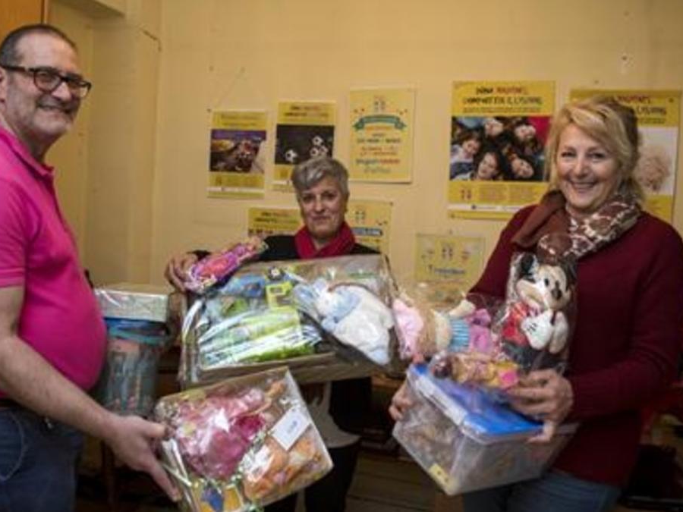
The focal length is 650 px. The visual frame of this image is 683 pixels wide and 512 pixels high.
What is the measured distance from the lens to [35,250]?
3.64ft

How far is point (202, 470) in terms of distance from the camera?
3.30ft

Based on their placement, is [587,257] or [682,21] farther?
[682,21]

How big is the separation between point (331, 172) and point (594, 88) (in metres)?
1.31

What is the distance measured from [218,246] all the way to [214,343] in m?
1.94

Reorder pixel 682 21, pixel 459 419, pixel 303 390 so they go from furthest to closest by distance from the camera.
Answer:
pixel 682 21
pixel 303 390
pixel 459 419

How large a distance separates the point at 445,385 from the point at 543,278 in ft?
0.75

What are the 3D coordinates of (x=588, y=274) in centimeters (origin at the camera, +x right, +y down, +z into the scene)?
(42, 3, 110)

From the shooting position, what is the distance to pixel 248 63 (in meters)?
2.93

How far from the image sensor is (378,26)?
109 inches

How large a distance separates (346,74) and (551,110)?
0.86m

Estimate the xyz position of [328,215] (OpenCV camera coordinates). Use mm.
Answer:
(-36, -115, 1817)

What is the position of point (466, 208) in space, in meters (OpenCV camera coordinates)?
(0.51, -0.20, 2.69)

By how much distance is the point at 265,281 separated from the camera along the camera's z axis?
4.03 ft

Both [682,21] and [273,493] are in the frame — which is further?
[682,21]

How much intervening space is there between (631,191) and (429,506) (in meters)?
1.93

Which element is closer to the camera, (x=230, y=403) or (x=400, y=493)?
(x=230, y=403)

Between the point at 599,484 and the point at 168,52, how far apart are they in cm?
266

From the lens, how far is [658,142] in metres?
2.47

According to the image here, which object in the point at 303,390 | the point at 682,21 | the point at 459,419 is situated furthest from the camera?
the point at 682,21

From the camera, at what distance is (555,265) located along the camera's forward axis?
1041 mm

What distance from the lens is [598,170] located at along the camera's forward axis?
1116 mm

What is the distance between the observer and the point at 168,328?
1239mm
